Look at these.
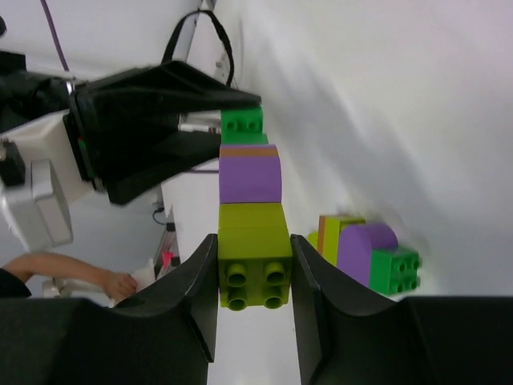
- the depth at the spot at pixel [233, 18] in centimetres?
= 56
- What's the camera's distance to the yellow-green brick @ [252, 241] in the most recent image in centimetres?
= 13
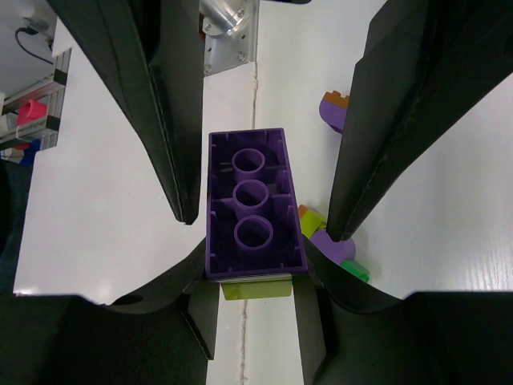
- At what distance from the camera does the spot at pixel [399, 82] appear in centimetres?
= 7
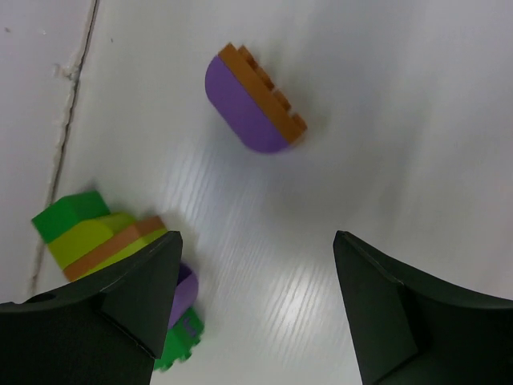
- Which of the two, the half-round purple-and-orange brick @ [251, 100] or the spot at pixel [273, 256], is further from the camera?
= spot at pixel [273, 256]
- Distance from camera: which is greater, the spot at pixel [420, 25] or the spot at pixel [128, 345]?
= spot at pixel [420, 25]
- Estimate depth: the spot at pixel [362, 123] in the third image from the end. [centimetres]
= 29
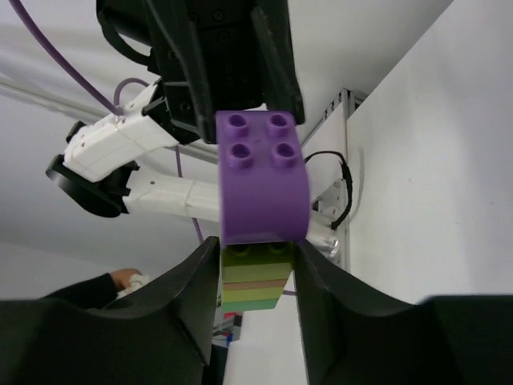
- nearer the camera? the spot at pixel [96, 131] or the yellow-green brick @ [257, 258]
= yellow-green brick @ [257, 258]
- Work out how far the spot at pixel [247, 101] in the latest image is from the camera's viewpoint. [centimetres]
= 21
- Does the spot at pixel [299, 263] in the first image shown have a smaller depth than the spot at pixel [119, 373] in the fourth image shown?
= no
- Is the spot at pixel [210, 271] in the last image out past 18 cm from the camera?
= no
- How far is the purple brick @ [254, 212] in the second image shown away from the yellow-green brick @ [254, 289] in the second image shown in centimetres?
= 3
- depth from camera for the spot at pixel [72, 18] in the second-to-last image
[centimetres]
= 21
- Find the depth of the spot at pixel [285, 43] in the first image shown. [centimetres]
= 41
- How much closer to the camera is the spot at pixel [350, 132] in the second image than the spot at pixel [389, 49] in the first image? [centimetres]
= 16
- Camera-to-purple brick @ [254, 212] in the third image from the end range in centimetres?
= 11
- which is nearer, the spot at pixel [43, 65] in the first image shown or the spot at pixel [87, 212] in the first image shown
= spot at pixel [43, 65] in the first image shown
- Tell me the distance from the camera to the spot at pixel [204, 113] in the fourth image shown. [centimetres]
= 13
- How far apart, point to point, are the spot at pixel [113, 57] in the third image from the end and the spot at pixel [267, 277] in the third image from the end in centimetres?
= 8
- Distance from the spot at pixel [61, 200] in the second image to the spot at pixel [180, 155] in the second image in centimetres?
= 67
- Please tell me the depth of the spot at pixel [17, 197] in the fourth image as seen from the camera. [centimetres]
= 145
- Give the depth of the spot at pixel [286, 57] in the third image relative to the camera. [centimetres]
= 19
